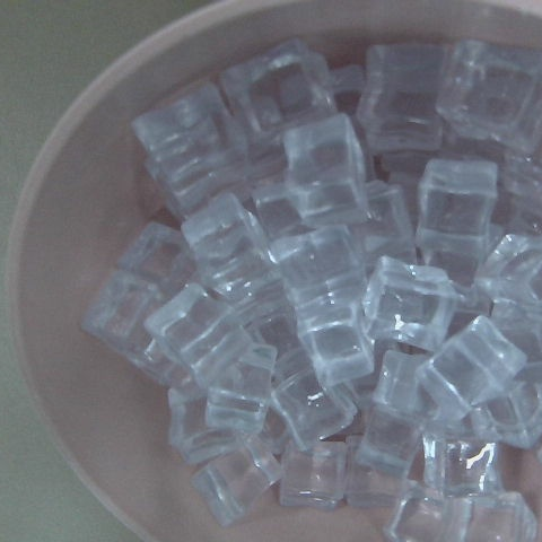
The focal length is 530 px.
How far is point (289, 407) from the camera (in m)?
0.189
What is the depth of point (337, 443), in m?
0.214
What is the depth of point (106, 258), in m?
0.173
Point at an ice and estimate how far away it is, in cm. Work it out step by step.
Location: (313, 482)
Endpoints: (282, 472), (344, 476)
Apparent span = √((344 - 282)² + (476 - 472)²) = 62 px
Physical span ≈ 2.6 cm
Distance from the camera = focal length × physical span / apparent span = 530 × 2.6 / 62 = 22.2 cm
